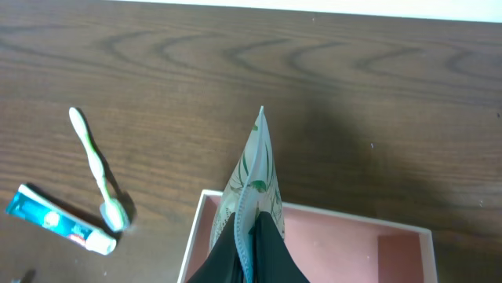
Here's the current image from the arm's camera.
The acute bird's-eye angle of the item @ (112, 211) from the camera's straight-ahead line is 35 deg.
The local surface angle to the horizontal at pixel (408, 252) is 89 deg.
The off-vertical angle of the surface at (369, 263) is 89 deg.
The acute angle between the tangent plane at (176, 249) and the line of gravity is 90 deg.
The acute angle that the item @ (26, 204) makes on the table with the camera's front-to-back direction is 65 deg.
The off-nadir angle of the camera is 22 deg.
